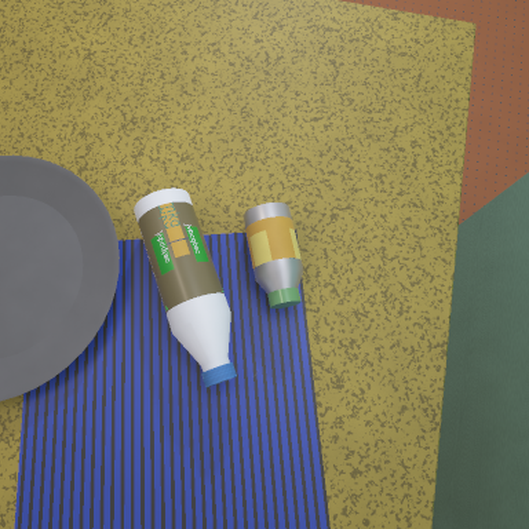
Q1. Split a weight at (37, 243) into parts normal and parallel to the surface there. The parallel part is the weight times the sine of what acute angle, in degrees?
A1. 0 degrees

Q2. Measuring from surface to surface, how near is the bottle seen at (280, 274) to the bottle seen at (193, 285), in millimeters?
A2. 34 mm

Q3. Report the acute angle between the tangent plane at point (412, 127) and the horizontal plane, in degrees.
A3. 0 degrees

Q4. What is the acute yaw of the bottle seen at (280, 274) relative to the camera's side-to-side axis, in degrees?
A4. 79 degrees

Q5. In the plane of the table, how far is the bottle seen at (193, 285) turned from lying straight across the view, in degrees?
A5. 69 degrees

